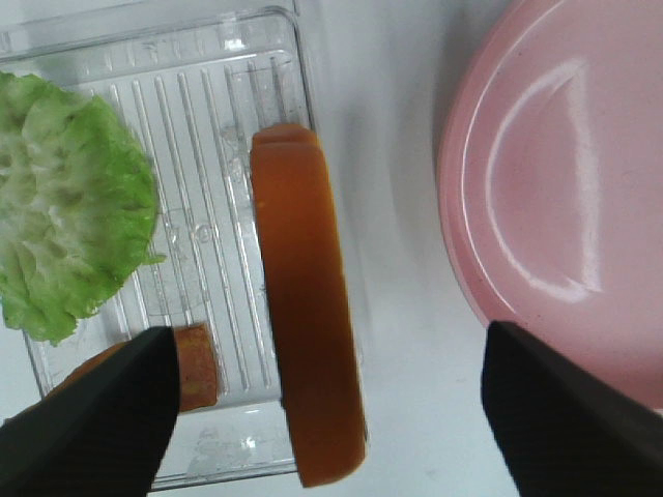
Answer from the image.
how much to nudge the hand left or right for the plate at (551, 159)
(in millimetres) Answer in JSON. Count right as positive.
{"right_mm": 106}
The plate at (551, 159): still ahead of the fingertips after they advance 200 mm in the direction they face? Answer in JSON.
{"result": false}
